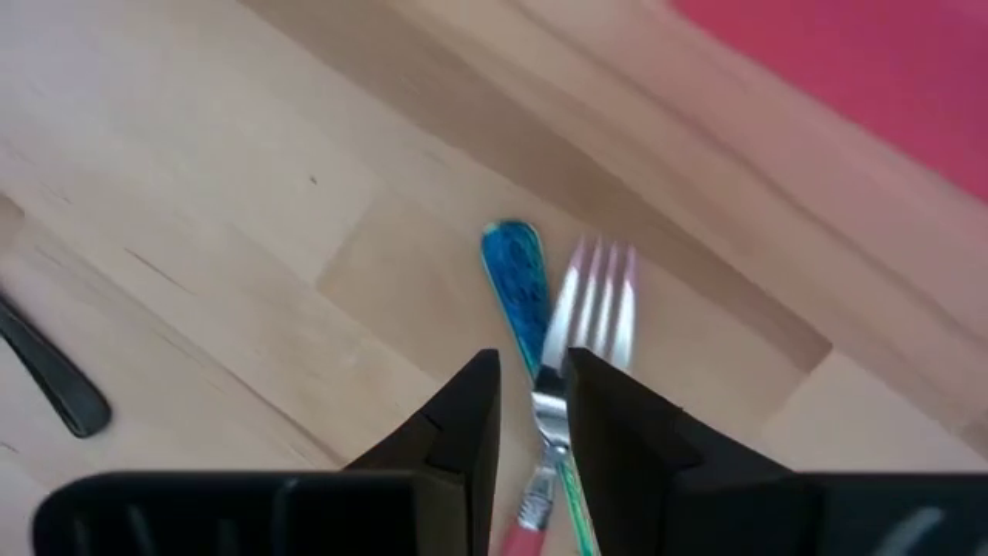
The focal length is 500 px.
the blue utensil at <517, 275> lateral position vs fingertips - 0.2 cm left.
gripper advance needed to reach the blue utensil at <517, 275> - 5.7 cm.
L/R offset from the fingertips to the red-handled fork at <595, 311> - 2.3 cm right.
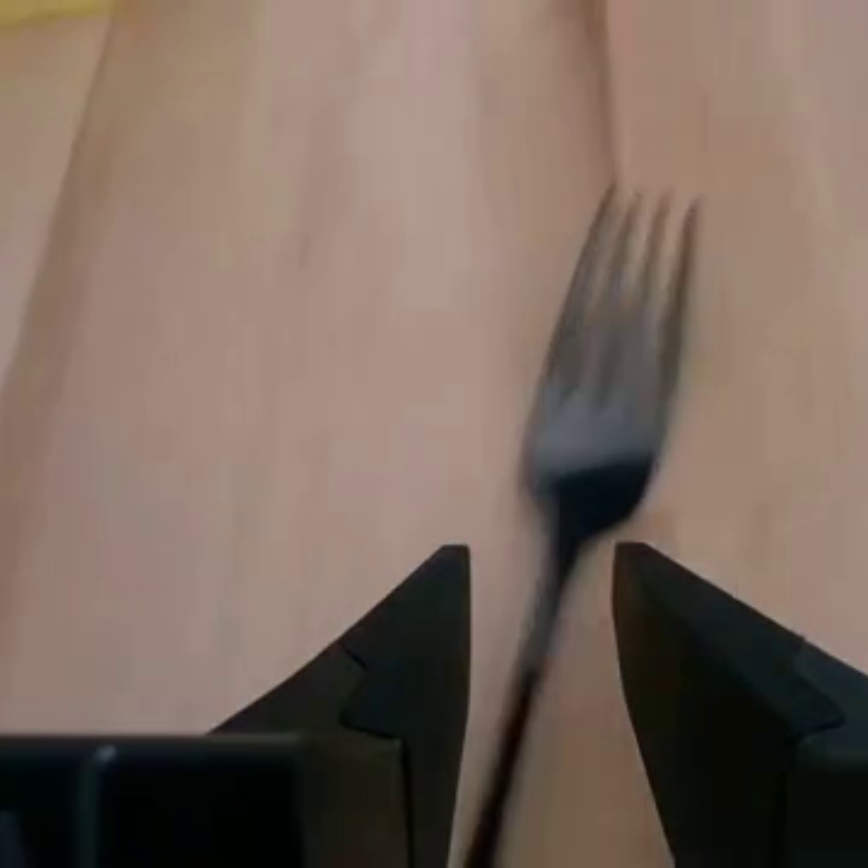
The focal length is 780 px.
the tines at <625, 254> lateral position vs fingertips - 2.2 cm right.
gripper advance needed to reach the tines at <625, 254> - 7.9 cm.
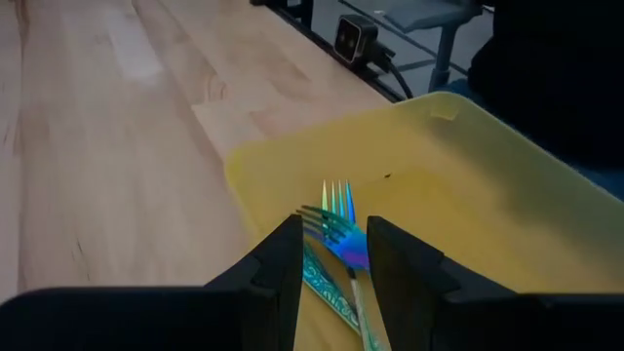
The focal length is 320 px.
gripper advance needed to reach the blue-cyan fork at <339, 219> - 9.9 cm.
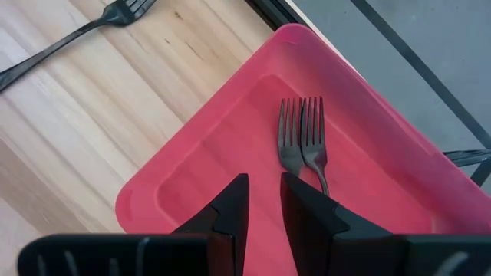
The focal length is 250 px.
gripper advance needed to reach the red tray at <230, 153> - 11.2 cm.
